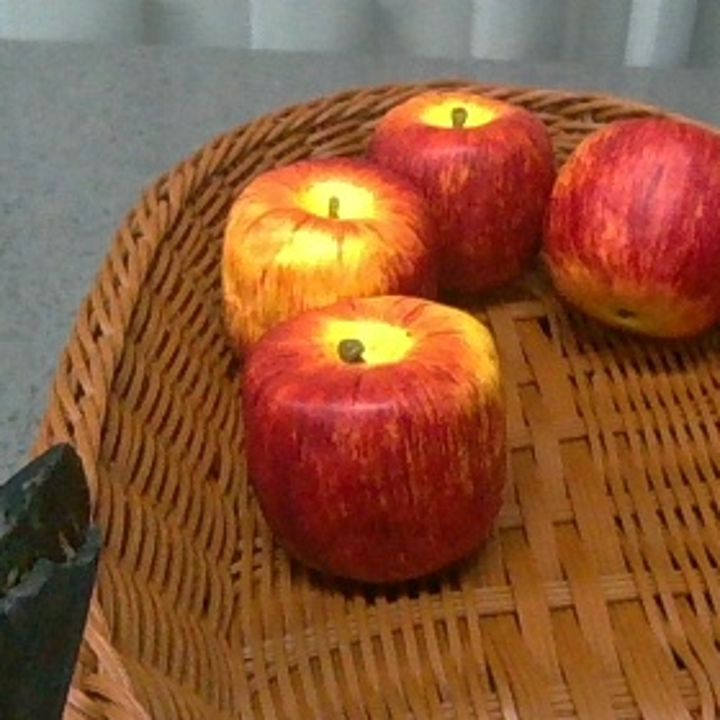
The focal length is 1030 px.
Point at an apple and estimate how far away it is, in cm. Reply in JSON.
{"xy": [371, 394], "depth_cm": 23.6}
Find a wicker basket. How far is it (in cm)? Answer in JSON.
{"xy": [698, 641], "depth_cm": 25.2}
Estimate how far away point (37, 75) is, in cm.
60.3
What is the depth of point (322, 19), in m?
0.653
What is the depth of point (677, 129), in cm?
32.6
